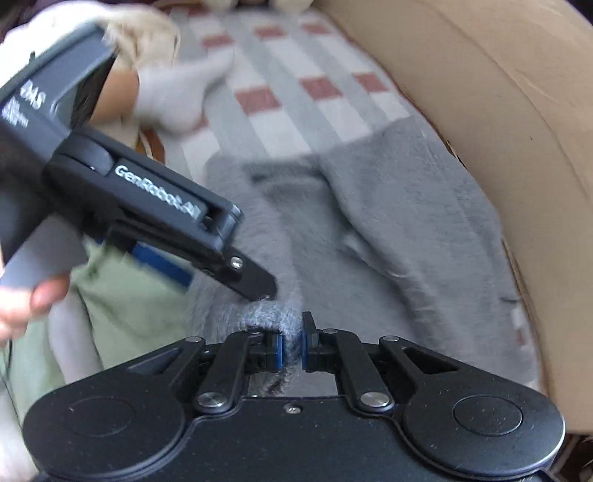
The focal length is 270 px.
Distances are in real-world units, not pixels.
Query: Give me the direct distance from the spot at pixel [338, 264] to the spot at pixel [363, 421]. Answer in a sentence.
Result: The distance of the spot at pixel [338, 264] from the spot at pixel [363, 421] is about 11.4 inches.
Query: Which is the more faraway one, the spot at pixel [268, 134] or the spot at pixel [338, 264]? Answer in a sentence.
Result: In terms of distance to the camera, between the spot at pixel [268, 134] and the spot at pixel [338, 264] the larger belongs to the spot at pixel [268, 134].
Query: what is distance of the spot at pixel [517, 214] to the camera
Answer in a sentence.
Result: The spot at pixel [517, 214] is at a depth of 14.9 inches.
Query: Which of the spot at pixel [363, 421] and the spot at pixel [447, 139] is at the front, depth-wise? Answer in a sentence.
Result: Between the spot at pixel [363, 421] and the spot at pixel [447, 139], the one that comes first in depth is the spot at pixel [363, 421].
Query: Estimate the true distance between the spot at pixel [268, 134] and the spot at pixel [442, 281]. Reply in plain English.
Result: Straight-line distance, the spot at pixel [268, 134] to the spot at pixel [442, 281]: 13.1 inches.
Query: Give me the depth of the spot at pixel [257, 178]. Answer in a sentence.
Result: The spot at pixel [257, 178] lies at roughly 14.3 inches from the camera.
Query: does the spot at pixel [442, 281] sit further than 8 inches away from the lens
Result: Yep
